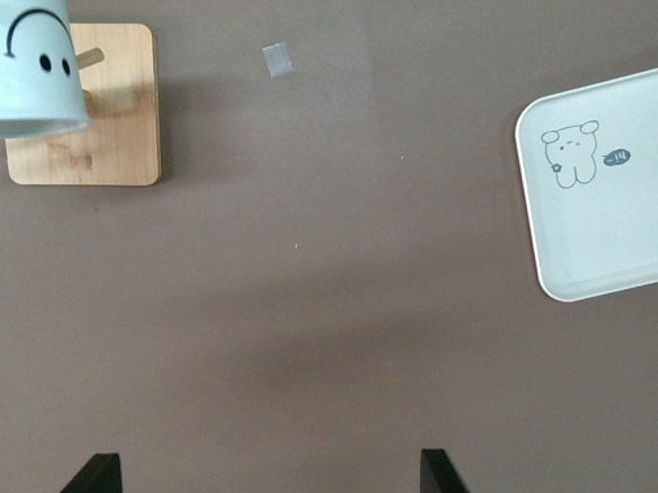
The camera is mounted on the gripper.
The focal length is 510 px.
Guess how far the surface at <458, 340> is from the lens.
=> 563 millimetres
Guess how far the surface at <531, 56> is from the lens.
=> 522 millimetres
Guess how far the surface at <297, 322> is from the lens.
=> 557 millimetres
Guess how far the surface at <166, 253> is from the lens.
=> 543 millimetres
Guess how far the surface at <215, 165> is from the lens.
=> 531 millimetres
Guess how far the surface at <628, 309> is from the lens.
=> 562 millimetres
